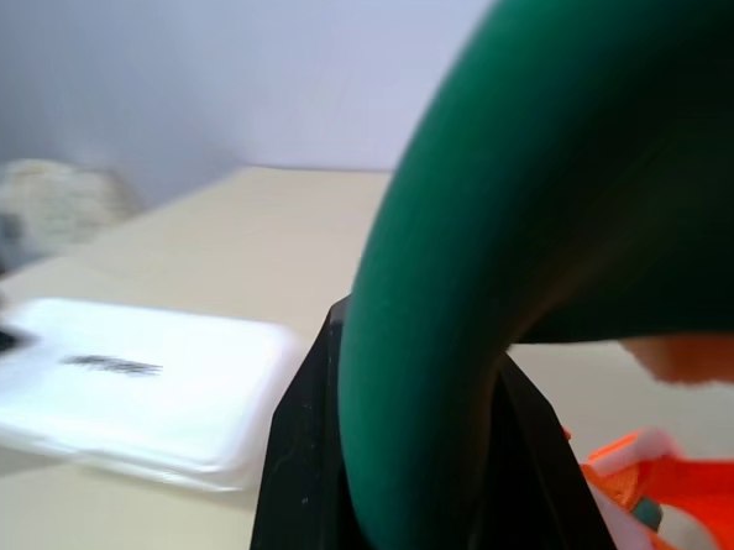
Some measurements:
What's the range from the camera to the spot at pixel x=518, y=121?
4.7cm.
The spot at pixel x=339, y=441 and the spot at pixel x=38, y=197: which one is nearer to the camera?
The spot at pixel x=339, y=441.
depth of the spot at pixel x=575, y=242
5.6cm.
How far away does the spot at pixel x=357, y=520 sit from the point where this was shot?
5.8cm.
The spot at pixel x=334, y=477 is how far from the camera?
5.7cm.
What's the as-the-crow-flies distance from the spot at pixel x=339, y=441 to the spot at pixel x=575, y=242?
3.7cm.
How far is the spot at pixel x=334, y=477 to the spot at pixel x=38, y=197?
109.1cm.
